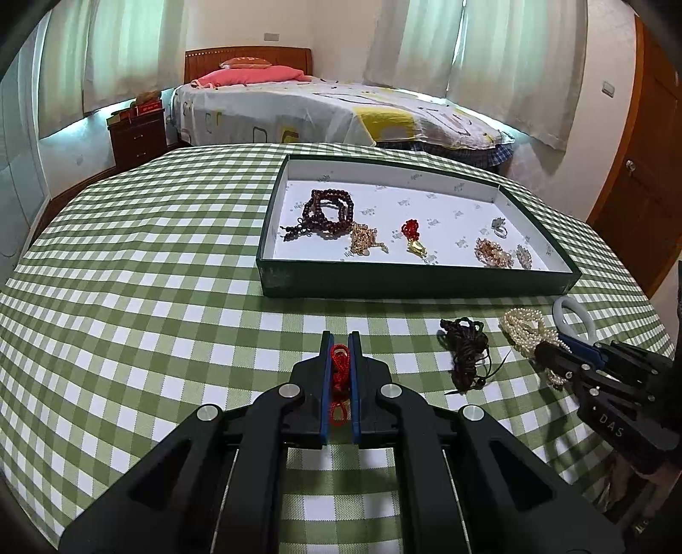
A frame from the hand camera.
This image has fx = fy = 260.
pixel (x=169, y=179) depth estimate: 32.0 cm
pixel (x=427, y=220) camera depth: 29.0 cm
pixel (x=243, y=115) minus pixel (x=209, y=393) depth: 66.5 cm
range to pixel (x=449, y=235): 27.4 cm
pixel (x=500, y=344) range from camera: 17.3 cm
